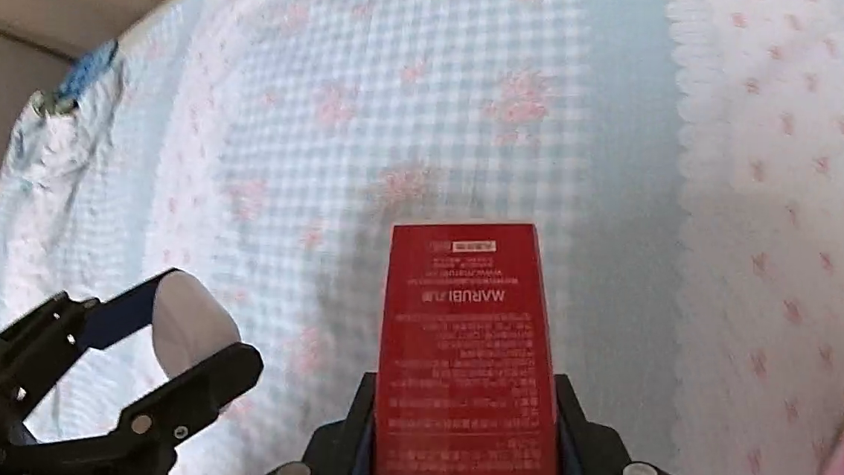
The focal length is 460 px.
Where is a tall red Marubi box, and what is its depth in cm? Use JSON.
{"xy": [466, 403], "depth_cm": 9.5}
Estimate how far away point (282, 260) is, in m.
0.359
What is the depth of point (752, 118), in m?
0.233
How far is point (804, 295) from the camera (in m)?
0.213
